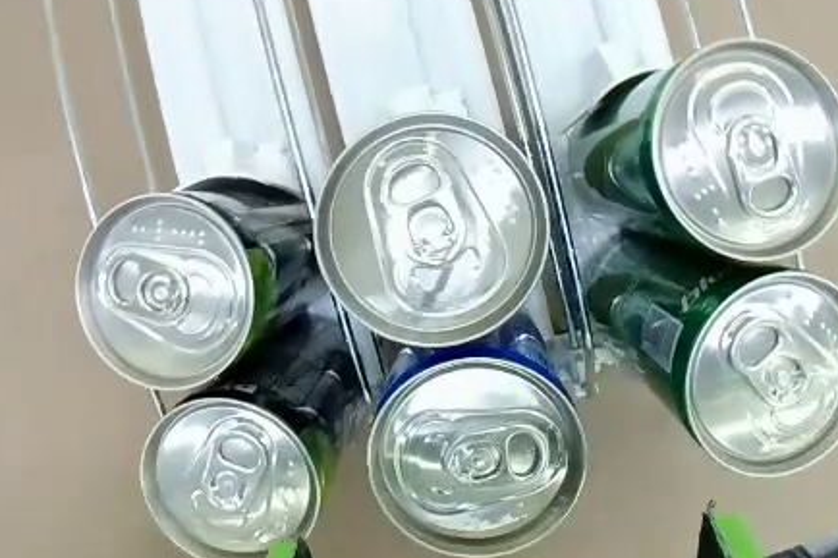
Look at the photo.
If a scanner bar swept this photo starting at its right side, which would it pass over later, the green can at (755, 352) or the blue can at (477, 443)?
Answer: the blue can
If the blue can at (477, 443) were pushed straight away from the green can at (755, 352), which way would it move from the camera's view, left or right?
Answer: left
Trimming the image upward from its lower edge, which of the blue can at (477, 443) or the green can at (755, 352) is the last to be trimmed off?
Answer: the green can
